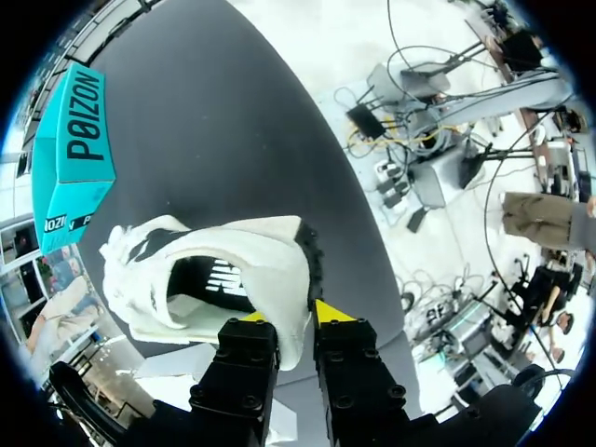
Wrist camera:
### What's farther from the viewpoint: the spot at pixel column 348, row 238 or the spot at pixel column 381, row 189?
spot at pixel column 381, row 189

### What's farther from the viewpoint: the spot at pixel column 165, row 344 or the spot at pixel column 186, row 148?
spot at pixel column 165, row 344

### What's farther from the viewpoint: the spot at pixel column 309, row 120 or the spot at pixel column 314, row 373?
spot at pixel column 314, row 373

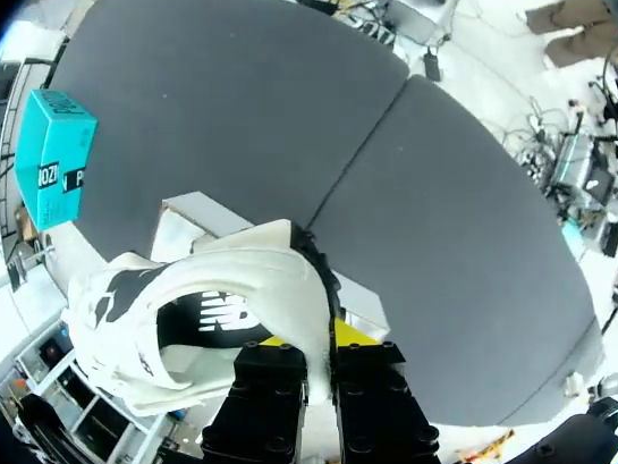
### What's farther from the viewpoint: the spot at pixel column 253, row 352 or the spot at pixel column 185, row 128?
spot at pixel column 185, row 128

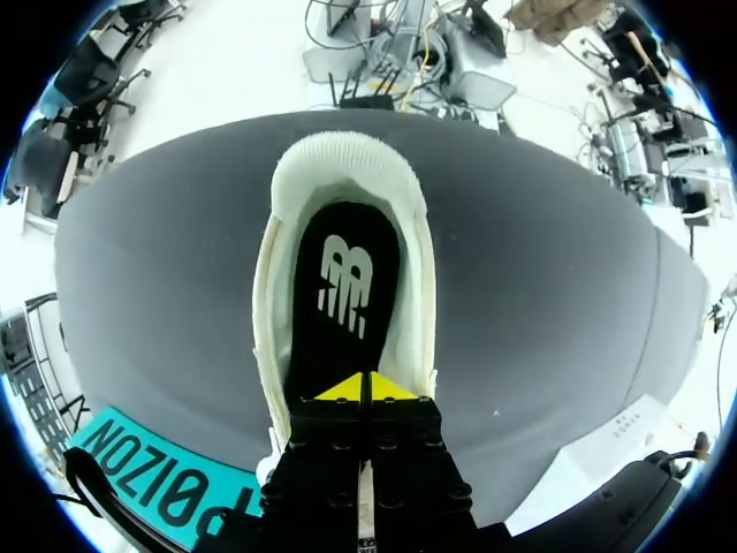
### What's farther from the viewpoint: the insole at column 347, row 300 or the spot at pixel column 199, row 119?
spot at pixel column 199, row 119

